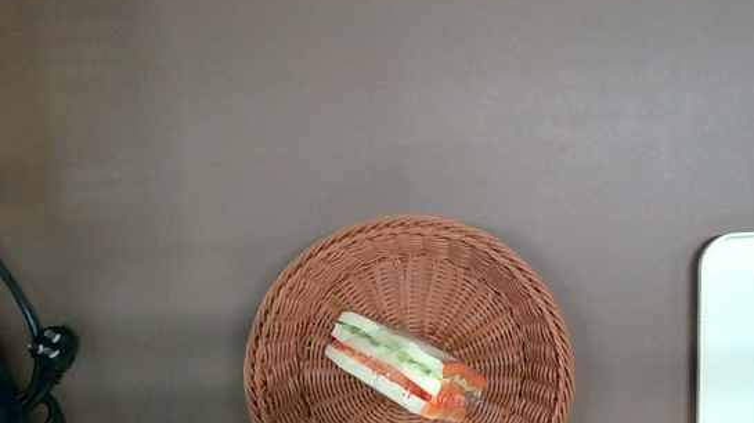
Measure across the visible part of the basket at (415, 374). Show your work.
True size ~ 29.3 cm
Endpoints: (244, 374), (573, 374)
Size in the image = 573 - 244 = 329 px
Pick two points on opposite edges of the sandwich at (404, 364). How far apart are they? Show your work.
True size ~ 5.1 cm
Endpoints: (386, 396), (419, 340)
Size in the image = sqrt((419 - 386)**2 + (396 - 340)**2) = 65 px
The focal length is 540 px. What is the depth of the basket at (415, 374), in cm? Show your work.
Distance = focal length * true size / size in the image = 540 * 29.3 / 329 = 48.1 cm
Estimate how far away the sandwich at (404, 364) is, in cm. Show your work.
Distance = focal length * true size / size in the image = 540 * 5.1 / 65 = 42.4 cm
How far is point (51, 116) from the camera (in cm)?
49.2
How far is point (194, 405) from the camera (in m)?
0.529
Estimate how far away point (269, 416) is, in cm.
48.0
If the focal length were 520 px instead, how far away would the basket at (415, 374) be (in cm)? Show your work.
Distance = focal length * true size / size in the image = 520 * 29.3 / 329 = 46.3 cm
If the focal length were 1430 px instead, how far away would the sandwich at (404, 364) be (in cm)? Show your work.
Distance = focal length * true size / size in the image = 1430 * 5.1 / 65 = 112.2 cm
